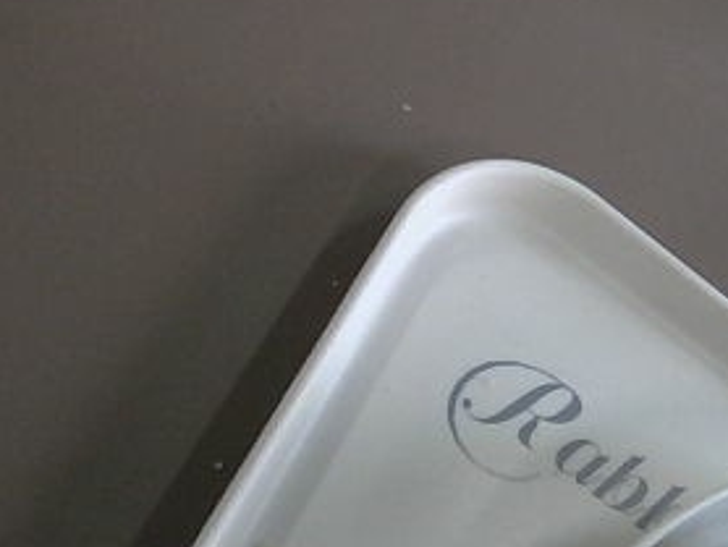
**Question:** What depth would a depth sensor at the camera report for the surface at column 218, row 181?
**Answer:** 23.6 cm.

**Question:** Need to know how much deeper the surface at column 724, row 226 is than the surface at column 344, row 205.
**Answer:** 4.3 cm.

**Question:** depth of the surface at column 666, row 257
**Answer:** 25.9 cm.

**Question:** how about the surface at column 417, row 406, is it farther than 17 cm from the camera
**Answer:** Yes.

